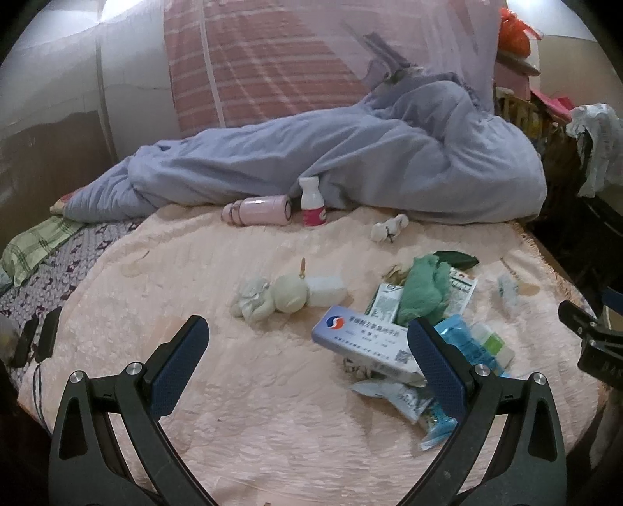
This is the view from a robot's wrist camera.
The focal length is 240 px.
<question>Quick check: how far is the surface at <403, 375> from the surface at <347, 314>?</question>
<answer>Approx. 9.2 cm</answer>
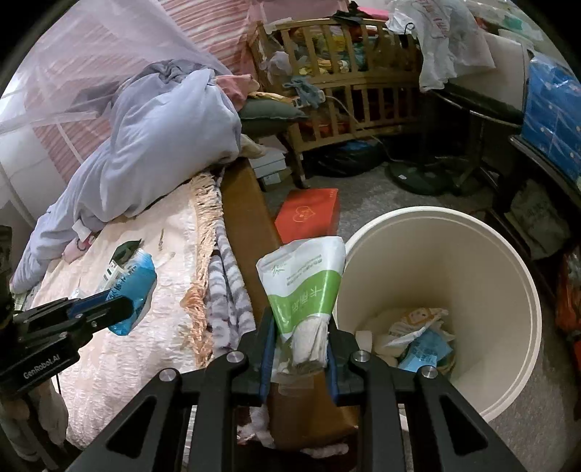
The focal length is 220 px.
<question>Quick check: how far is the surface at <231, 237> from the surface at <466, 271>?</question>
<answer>Approx. 35.7 cm</answer>
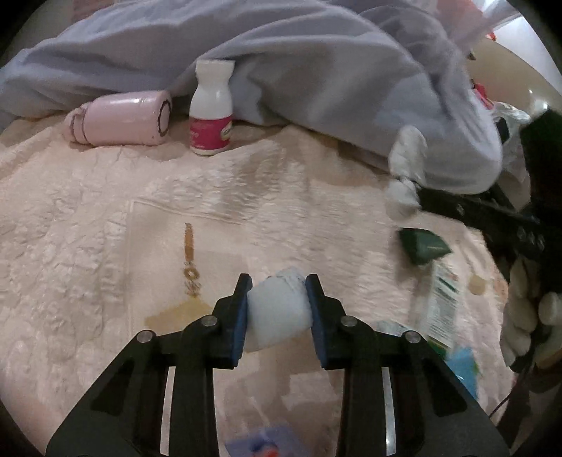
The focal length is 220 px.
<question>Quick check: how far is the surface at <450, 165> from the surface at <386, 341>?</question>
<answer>Approx. 28.0 cm</answer>
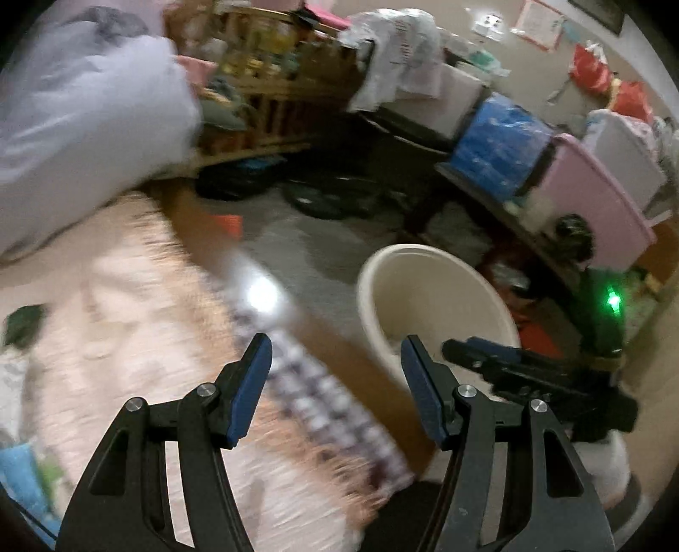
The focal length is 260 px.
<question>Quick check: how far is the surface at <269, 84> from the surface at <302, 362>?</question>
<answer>Approx. 99.3 cm</answer>
